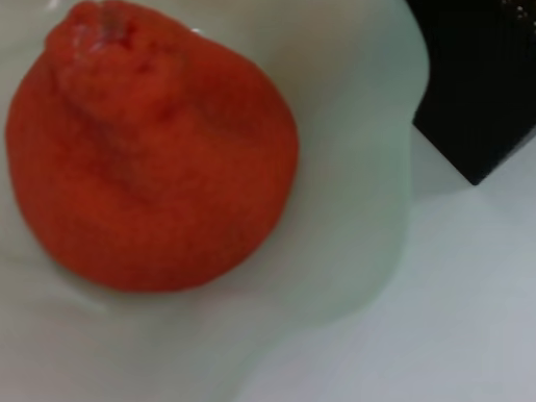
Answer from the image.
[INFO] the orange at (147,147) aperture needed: 0.083 m
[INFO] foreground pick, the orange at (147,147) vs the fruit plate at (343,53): the orange
